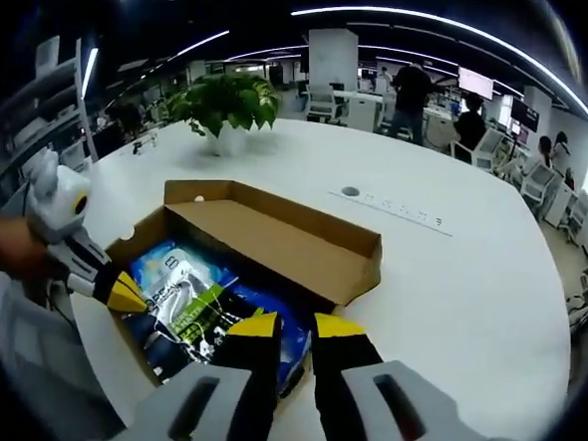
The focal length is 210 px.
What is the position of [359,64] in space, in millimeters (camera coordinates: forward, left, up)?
(4525, -1845, 4438)

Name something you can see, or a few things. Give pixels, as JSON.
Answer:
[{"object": "white table", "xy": [473, 287]}]

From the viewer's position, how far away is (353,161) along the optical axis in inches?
23.89

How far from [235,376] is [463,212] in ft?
1.866

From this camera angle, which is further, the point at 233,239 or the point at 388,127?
the point at 388,127

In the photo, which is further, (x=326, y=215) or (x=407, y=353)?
(x=326, y=215)

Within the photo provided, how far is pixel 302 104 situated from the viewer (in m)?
4.296

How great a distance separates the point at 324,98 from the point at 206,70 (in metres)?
4.899

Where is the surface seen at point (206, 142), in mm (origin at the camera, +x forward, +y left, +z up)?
(833, 387, 347)

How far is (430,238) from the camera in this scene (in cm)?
34.0

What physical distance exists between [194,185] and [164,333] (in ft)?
0.837

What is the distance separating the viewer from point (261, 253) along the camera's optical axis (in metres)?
0.227

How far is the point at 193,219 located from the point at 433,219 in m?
0.453

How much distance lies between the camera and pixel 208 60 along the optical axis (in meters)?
4.887

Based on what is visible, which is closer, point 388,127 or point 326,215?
point 326,215

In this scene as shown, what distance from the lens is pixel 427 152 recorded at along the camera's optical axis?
2.352 feet

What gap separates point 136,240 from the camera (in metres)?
0.252

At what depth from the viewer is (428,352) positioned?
0.596 feet
